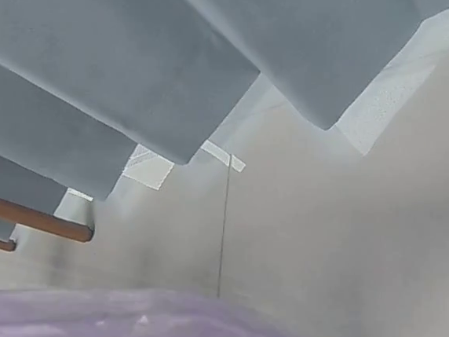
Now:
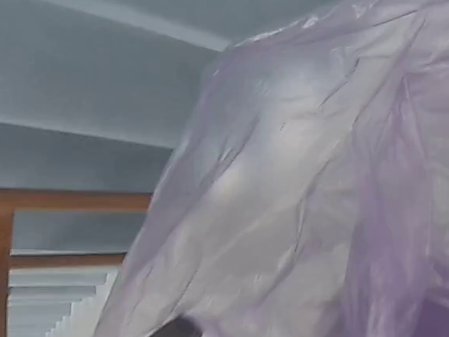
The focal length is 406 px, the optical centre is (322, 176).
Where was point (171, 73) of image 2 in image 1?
[22, 91]
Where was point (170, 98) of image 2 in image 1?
[15, 114]
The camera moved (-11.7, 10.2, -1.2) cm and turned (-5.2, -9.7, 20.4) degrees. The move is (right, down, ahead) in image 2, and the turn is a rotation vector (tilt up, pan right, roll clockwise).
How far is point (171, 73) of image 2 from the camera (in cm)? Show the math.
In image 1: (22, 91)
Lens distortion: too large to triangulate
Depth ≈ 46.5 cm
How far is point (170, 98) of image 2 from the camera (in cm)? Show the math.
In image 1: (15, 114)
Lens distortion: too large to triangulate
Depth ≈ 47.8 cm
